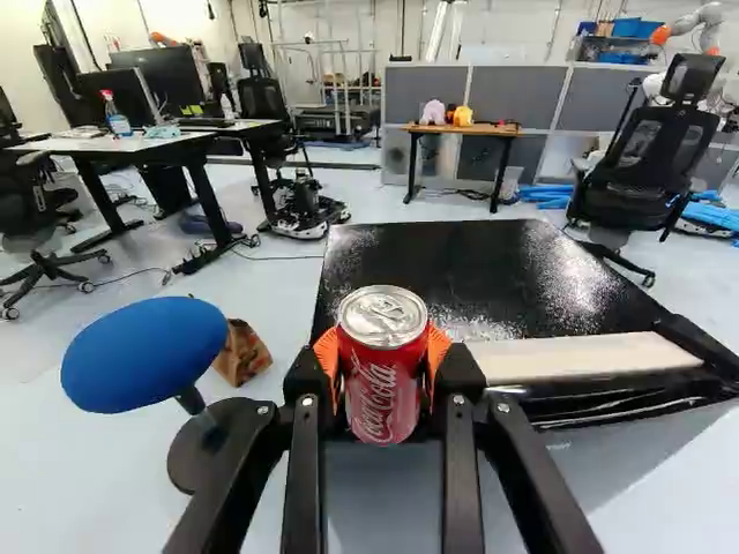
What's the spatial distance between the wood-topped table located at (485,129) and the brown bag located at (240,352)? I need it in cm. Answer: 250cm.
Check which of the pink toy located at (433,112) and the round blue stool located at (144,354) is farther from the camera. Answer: The pink toy.
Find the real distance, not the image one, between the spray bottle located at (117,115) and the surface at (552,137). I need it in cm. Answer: 341cm.
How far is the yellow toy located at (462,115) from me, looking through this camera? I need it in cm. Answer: 243cm.
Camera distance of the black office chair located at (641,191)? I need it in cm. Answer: 150cm.
